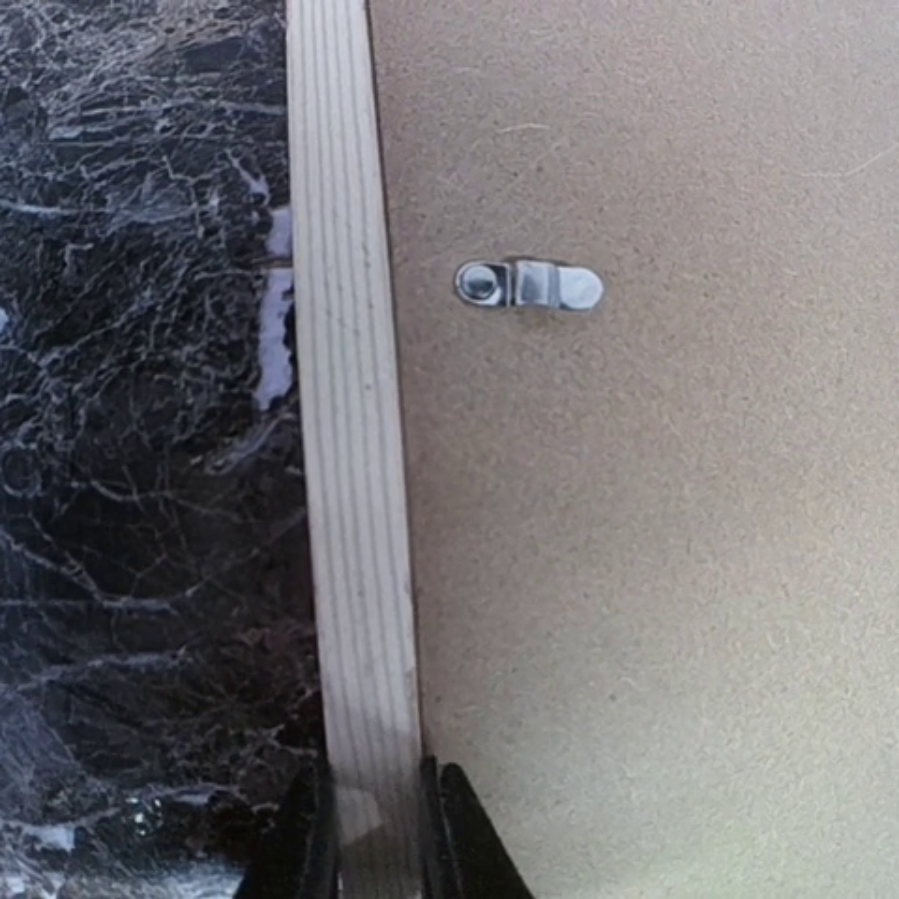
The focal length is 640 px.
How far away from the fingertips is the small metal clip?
approx. 8.8 cm

